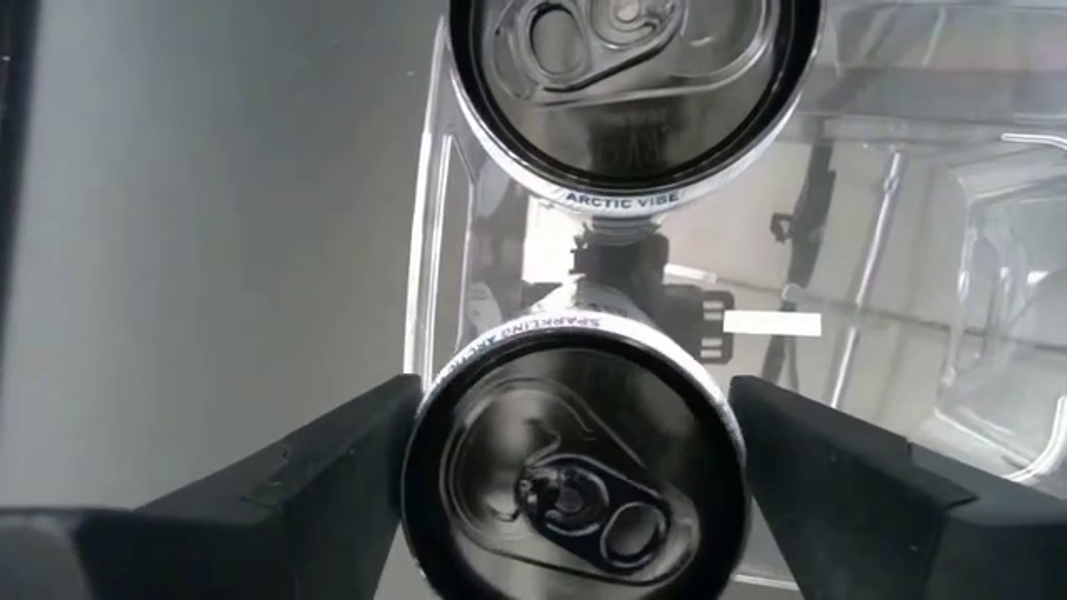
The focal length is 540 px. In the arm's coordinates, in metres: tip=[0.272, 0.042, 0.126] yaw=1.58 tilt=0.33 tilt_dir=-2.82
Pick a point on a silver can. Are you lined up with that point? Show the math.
Silver can: pixel (572, 472)
Spot straight below the gripper: (588, 399)
Offset right in the image ≈ -0.002 m
Offset up in the image ≈ -0.007 m
Image right, in the arm's axes = (cos(yaw), sin(yaw)) = (cos(1.58), sin(1.58)) = (-0.009, 1.000)
Image up, in the arm's axes = (-sin(yaw), cos(yaw)) = (-1.000, -0.009)
Move = offset right × image right + offset up × image up = -0.002 × (-0.009, 1.000) + (-0.007) × (-1.000, -0.009) = (0.007, -0.002) m
New position = tip + move = (0.272, 0.042) + (0.007, -0.002) = (0.279, 0.040) m
Length of the move = √(0.007² + (-0.002)²) = 0.007 m
Lined up (within 0.02 m)? 0.007 < 0.02, so yes
